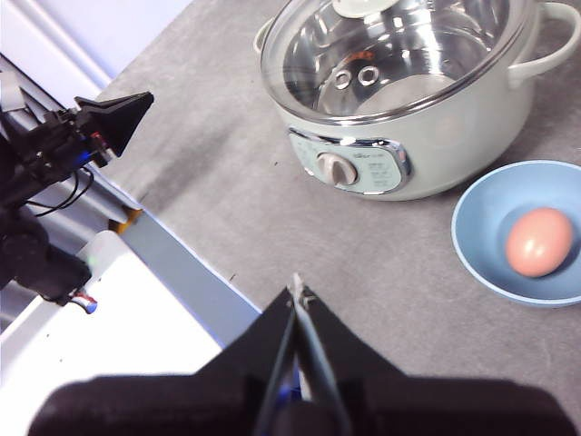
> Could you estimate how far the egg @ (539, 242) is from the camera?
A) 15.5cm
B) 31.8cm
B)
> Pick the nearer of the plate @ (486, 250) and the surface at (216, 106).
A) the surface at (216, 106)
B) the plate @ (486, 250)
B)
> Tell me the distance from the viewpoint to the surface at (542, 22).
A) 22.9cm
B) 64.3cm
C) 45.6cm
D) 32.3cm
D)
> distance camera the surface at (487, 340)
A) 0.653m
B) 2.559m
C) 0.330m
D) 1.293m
C)
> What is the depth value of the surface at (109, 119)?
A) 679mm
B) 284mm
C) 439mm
C)
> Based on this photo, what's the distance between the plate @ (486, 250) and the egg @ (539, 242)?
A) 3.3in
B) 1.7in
B)
